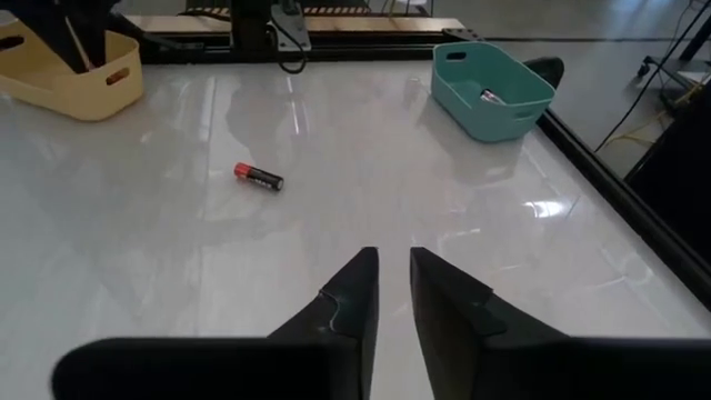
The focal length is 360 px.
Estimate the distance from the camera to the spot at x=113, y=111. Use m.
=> 0.401
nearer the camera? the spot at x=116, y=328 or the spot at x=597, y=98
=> spot at x=116, y=328
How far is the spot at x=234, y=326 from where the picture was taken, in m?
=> 0.259
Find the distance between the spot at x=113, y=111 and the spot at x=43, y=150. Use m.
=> 0.077
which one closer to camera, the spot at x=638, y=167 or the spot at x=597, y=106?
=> spot at x=638, y=167
